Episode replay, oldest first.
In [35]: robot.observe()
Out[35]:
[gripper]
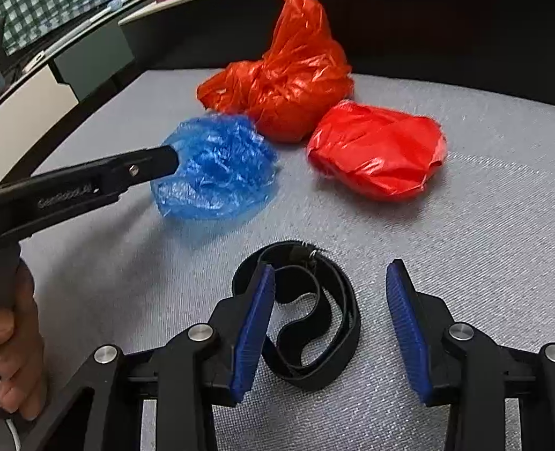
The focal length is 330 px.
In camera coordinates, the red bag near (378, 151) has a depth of 6.1in.
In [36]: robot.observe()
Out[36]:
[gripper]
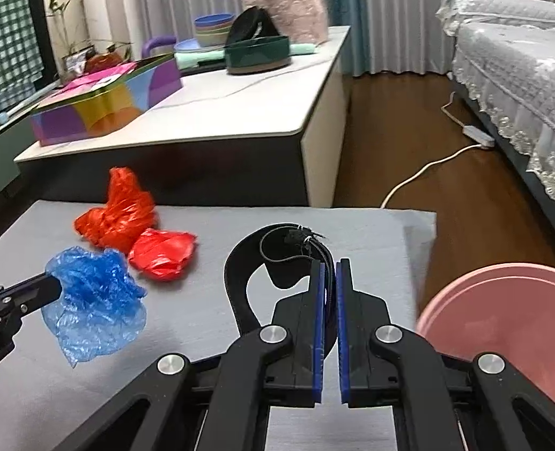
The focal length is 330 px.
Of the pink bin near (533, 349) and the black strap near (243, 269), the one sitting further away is the pink bin.
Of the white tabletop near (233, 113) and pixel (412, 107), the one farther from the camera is pixel (412, 107).
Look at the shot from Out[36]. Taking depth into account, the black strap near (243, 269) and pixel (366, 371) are 3.2in apart.
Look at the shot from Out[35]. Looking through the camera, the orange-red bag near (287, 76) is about 7.8in away.
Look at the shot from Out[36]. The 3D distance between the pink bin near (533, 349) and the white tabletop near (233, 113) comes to 20.3in.
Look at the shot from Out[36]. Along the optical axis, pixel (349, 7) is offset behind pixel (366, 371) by 62.1in.
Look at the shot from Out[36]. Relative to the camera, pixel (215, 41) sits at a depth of 31.2in.
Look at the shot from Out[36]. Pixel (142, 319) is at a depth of 8.8in.
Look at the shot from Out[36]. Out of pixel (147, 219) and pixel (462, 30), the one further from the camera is pixel (462, 30).
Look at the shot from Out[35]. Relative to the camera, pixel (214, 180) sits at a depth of 7.9in.
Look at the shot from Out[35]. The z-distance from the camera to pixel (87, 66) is 41.5in.
